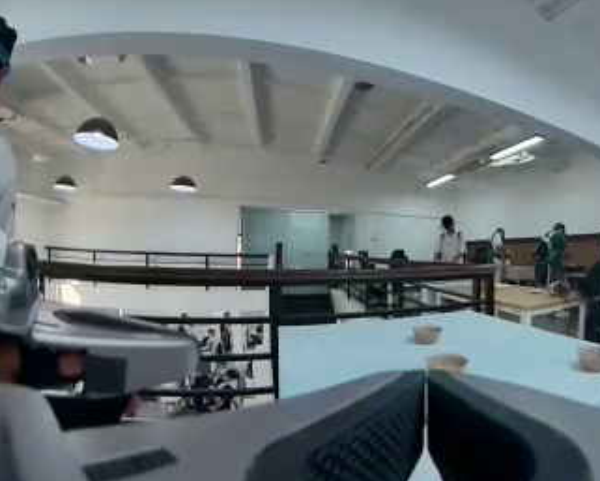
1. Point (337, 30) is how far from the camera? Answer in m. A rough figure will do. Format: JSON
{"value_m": 1.4}
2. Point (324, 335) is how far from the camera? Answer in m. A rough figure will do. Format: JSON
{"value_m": 1.1}
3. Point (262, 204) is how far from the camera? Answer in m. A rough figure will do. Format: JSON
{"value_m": 6.3}
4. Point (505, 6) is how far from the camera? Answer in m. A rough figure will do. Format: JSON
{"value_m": 1.5}
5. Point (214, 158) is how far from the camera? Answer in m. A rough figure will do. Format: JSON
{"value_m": 6.4}
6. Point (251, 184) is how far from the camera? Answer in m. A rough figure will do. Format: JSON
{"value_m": 6.3}
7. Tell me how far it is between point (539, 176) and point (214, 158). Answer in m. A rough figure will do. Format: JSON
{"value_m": 6.7}
